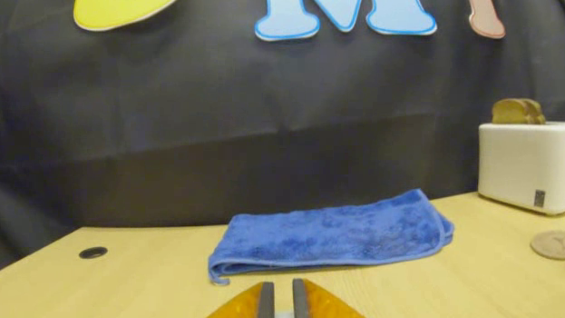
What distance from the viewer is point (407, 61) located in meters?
0.537

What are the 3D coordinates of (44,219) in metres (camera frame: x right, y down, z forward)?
(-0.632, 0.181, 0.563)

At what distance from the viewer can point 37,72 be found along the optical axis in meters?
0.489

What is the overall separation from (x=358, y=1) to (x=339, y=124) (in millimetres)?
311

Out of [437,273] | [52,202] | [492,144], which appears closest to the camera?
[437,273]

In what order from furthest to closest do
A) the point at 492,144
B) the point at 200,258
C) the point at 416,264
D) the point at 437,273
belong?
the point at 492,144 → the point at 200,258 → the point at 416,264 → the point at 437,273

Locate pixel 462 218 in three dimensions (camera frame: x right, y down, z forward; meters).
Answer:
(0.335, 0.124, 0.455)

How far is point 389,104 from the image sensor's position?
54.6cm

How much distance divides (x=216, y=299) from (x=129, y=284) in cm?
14.5

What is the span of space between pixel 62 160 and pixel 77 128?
0.097 metres

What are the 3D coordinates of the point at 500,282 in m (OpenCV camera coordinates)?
(0.257, 0.163, 0.239)

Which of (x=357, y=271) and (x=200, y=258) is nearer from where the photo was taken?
(x=357, y=271)

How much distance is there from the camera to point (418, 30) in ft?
1.739

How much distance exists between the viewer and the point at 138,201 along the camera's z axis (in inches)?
22.16

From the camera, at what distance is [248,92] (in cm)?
53.2

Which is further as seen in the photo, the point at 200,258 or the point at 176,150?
the point at 176,150

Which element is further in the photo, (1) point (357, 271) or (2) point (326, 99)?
(2) point (326, 99)

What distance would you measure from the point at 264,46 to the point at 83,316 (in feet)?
1.923

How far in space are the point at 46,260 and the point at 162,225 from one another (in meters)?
0.280

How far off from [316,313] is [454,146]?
0.612 meters

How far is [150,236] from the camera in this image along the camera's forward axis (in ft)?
1.758

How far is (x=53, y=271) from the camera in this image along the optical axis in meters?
0.355

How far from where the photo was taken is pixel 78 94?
0.509 metres
